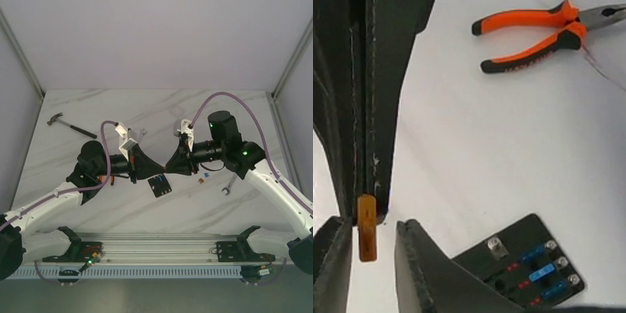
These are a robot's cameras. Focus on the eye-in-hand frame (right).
The amber fuse located at (367, 227) lies at roughly 15 centimeters from the camera.
The distance from the camera to the point at (428, 128) is 45 centimeters.
The point at (555, 5) lies at roughly 49 centimeters from the camera.
From where the picture was taken, the point at (504, 10) is about 49 centimeters away.
The camera is separated from the point at (319, 128) by 17 centimeters.
The amber fuse located at (367, 227) and the point at (469, 129) sit about 30 centimeters from each other.
The range from the camera to the point at (403, 207) is 42 centimeters.
